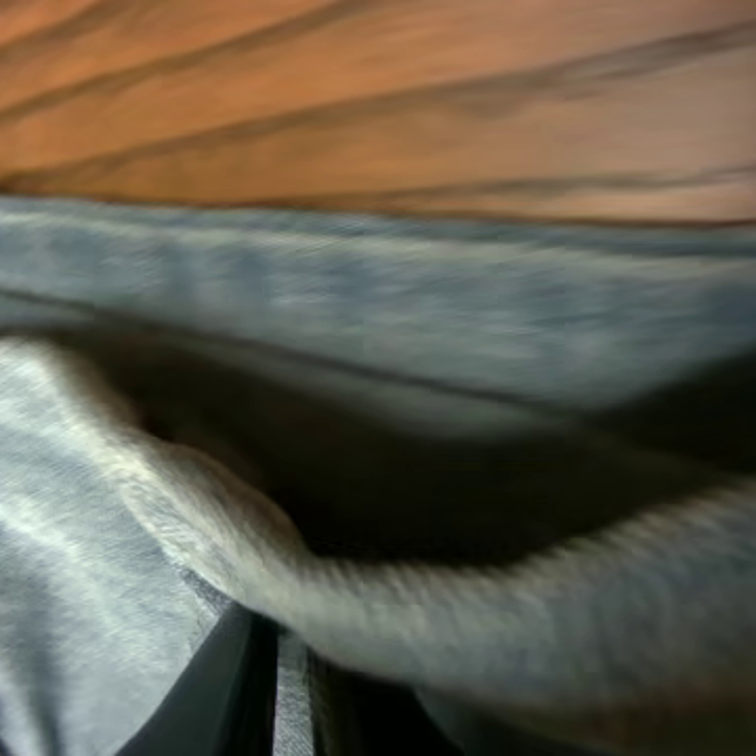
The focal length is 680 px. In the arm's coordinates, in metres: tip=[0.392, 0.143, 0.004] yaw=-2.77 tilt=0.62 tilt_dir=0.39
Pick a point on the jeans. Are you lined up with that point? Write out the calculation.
Jeans: pixel (318, 589)
Spot straight below the gripper: (330, 581)
Offset right in the image ≈ 0.006 m
Offset up in the image ≈ 0.010 m
Image right, in the arm's axes = (cos(yaw), sin(yaw)) = (cos(-2.77), sin(-2.77)) = (-0.932, -0.363)
Image up, in the arm's axes = (-sin(yaw), cos(yaw)) = (0.363, -0.932)
Move = offset right × image right + offset up × image up = 0.006 × (-0.932, -0.363) + 0.010 × (0.363, -0.932) = (-0.002, -0.011) m
Goal = tip + move = (0.392, 0.143) + (-0.002, -0.011) = (0.390, 0.132) m
Distance to move = √((-0.002)² + (-0.011)²) = 0.011 m
Lined up (within 0.02 m)? 0.011 < 0.02, so yes
